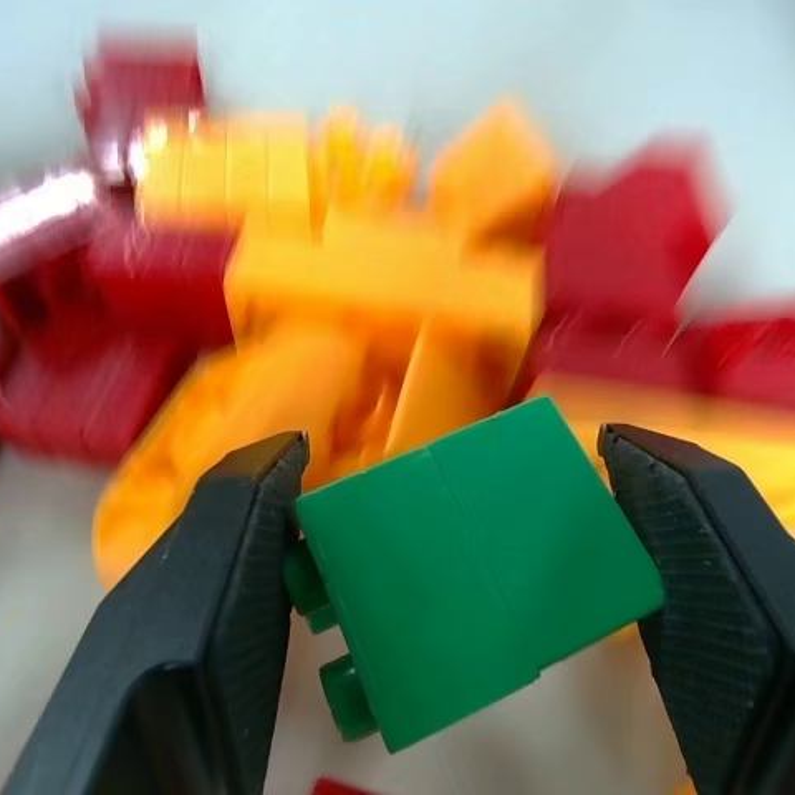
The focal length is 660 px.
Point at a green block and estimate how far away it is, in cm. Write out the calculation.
Position in the image: (467, 565)
Endpoints: (342, 627), (610, 493)
Apparent size = sqrt((610 - 342)^2 + (627 - 493)^2) = 300 px
Physical size: about 3.7 cm
Distance = focal length * physical size / apparent size = 660 * 3.7 / 300 = 8.1 cm
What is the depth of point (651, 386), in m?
0.128
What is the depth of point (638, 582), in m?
0.079
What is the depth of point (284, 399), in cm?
11.8
